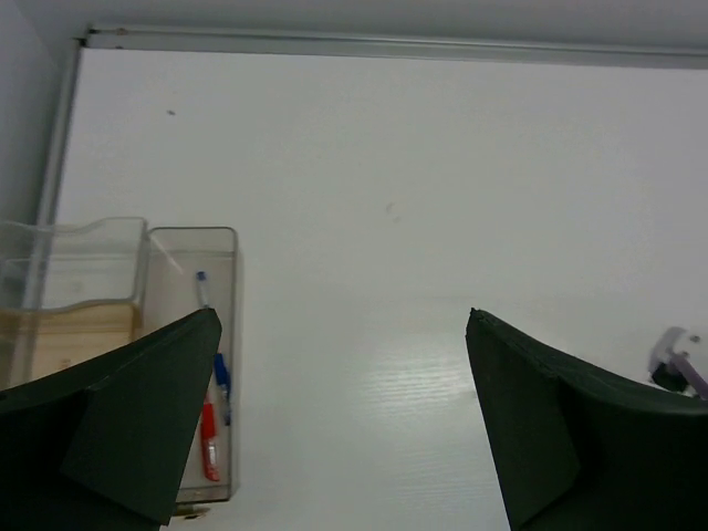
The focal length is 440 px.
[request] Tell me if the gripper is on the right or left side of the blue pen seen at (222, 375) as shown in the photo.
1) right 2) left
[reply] 1) right
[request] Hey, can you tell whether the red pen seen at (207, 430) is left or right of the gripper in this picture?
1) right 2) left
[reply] 2) left
